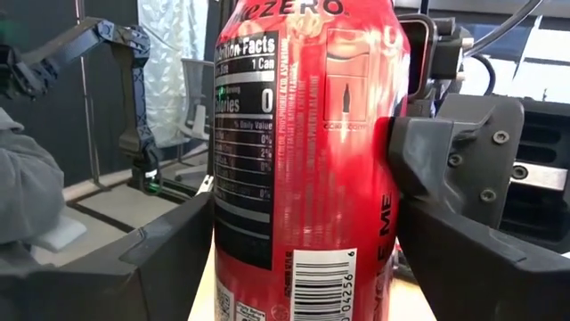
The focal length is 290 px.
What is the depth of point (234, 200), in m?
0.09
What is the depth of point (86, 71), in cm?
207.3
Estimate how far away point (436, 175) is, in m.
0.09
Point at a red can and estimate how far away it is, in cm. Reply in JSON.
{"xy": [313, 53], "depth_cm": 7.4}
